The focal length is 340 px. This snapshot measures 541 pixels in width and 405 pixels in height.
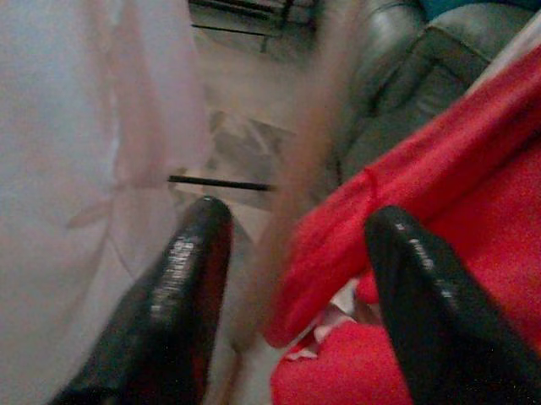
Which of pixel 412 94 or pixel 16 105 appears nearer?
pixel 16 105

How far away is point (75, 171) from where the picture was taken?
0.268 m

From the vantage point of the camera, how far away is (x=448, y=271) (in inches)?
2.64

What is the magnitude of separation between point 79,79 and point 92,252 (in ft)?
0.641

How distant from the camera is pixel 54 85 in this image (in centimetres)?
22.2

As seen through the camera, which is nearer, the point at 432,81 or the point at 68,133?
the point at 68,133

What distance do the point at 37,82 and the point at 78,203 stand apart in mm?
111

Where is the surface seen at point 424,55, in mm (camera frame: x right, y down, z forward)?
(288, -271, 643)

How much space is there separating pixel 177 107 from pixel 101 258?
0.192 metres

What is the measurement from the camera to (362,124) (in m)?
0.827

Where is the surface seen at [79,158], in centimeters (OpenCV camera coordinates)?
(-14.7, -3.2, 26.4)

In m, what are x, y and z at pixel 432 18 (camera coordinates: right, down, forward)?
(0.329, -0.371, 0.698)

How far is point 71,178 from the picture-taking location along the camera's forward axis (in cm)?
26.9

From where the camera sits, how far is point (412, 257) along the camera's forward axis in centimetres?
7.3

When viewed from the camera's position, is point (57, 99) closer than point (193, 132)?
Yes

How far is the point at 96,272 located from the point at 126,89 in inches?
9.15

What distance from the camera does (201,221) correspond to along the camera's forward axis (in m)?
0.080

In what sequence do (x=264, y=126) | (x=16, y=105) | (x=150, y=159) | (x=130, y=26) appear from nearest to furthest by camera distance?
(x=16, y=105) → (x=130, y=26) → (x=150, y=159) → (x=264, y=126)

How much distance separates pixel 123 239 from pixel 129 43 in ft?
0.749

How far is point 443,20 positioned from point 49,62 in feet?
2.017

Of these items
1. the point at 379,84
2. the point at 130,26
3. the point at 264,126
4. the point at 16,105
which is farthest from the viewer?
the point at 264,126

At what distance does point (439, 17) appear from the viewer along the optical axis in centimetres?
59.5

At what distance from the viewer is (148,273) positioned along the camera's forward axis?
6.5 cm
